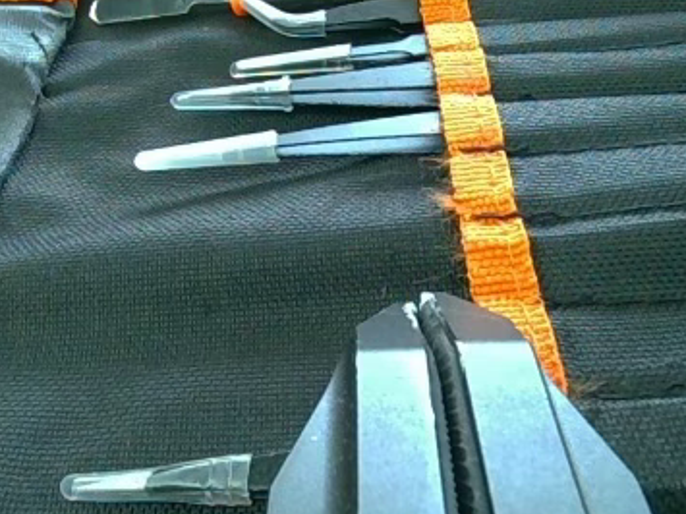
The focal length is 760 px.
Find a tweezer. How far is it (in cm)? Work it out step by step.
Position in the image: (400, 132)
Opposite edges: (143, 151), (440, 132)
Span in pixels = √((440 - 143)² + (151 - 132)²) = 298 px
True span ≈ 5.6 cm
Depth = focal length × true span / span in pixels = 760 × 5.6 / 298 = 14.3 cm
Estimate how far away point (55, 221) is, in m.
0.140
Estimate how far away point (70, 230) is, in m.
0.136
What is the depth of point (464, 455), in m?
0.069
